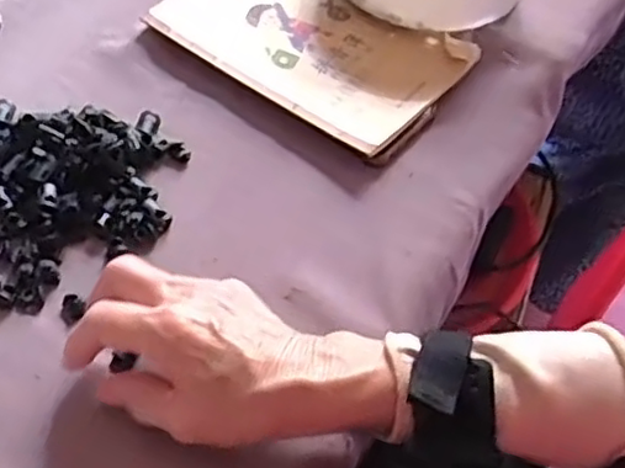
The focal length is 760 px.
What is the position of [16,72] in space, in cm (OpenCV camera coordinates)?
(-21.0, -11.5, 52.9)

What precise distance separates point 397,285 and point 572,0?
0.310 meters

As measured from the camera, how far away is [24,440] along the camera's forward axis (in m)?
0.370

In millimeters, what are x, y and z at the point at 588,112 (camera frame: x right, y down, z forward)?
(302, -134, 848)

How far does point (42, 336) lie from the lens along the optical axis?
1.332 ft

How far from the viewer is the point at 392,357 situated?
353 mm

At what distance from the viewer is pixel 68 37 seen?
557 millimetres

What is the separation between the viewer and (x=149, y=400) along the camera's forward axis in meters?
0.361

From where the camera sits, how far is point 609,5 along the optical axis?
1.999 feet

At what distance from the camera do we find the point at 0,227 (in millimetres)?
443

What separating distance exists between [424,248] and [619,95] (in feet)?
1.539

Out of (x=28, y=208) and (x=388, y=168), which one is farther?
(x=388, y=168)

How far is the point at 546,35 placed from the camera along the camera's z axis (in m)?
0.577

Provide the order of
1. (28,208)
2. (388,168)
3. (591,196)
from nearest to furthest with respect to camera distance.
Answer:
(28,208)
(388,168)
(591,196)

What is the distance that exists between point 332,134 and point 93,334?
0.220m

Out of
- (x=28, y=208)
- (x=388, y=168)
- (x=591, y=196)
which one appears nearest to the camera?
(x=28, y=208)

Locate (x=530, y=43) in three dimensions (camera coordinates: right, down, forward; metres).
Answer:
(0.162, -0.143, 0.571)

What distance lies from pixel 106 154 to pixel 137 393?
162 millimetres

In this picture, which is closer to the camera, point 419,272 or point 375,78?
point 419,272

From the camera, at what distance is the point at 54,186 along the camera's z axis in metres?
0.453

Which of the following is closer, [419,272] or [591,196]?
[419,272]

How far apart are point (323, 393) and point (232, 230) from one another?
0.488 feet

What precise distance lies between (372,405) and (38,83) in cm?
33.6
